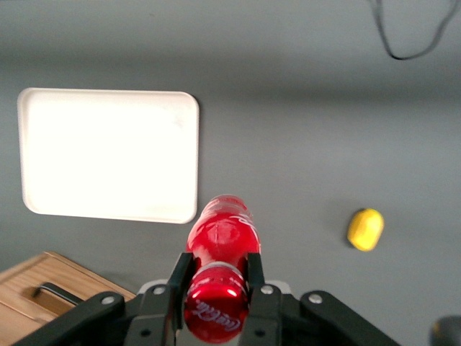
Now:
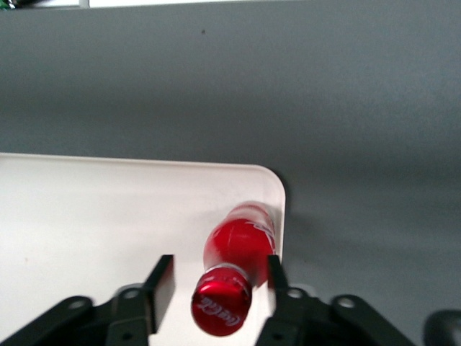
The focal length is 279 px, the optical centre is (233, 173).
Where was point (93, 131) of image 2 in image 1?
[91, 74]
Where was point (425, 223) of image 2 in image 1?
[272, 122]
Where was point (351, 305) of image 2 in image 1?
on the gripper
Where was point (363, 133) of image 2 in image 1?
[240, 73]
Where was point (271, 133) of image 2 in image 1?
[191, 74]
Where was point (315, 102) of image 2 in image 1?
[214, 56]
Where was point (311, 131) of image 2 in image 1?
[212, 72]
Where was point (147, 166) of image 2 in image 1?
[123, 94]
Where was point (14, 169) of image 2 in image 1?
[45, 97]
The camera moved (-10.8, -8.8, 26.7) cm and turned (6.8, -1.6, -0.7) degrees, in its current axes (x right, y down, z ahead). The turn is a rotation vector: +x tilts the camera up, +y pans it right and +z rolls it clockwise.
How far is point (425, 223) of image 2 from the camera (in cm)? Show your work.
Same point in image 1: (272, 122)
Lens distortion: small
With the camera's turn undone = (272, 122) rotated by (-6.8, 1.6, 0.7) degrees = (280, 156)
Disparity in x = 280 - 425 = -145 px
Pixels from centre = 280 - 233 = 47 px
Depth = (focal length * move right - pixels from centre * move ahead) / disparity = (279 * (-10.8) - 47 * 26.7) / (-145) = (-3013.2 - 1254.9) / (-145) = -4268.1 / (-145) = 29.4 cm
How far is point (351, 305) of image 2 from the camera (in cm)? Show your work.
Same point in image 1: it moves with the camera, so can't triangulate
Depth ≈ 9.5 cm
